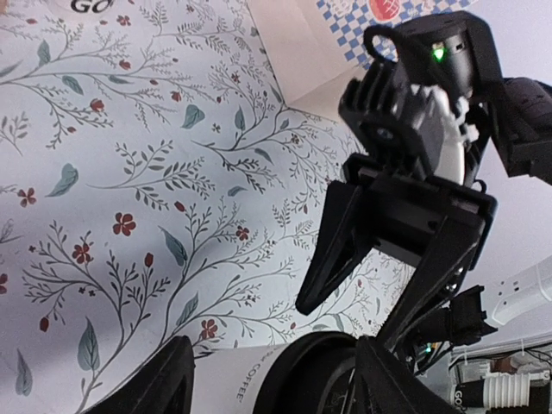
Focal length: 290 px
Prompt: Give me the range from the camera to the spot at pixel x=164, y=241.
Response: 0.197 m.

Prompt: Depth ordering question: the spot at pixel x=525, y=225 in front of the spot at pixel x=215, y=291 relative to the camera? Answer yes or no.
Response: No.

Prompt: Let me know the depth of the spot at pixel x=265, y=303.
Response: 0.246 m.

